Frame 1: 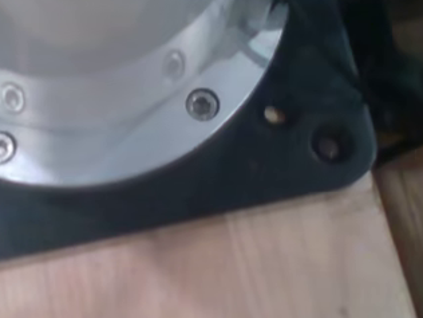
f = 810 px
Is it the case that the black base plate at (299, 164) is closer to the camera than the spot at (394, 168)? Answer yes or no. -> yes
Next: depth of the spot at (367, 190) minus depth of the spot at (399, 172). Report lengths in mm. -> around -774 mm
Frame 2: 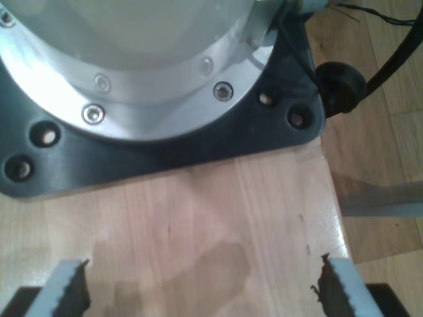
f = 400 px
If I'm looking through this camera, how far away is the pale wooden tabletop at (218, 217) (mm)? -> around 180 mm
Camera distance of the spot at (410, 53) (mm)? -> around 276 mm
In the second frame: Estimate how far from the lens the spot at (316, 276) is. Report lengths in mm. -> around 181 mm
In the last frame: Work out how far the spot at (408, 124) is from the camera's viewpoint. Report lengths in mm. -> around 971 mm
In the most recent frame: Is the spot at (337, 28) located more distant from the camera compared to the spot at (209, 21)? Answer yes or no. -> yes
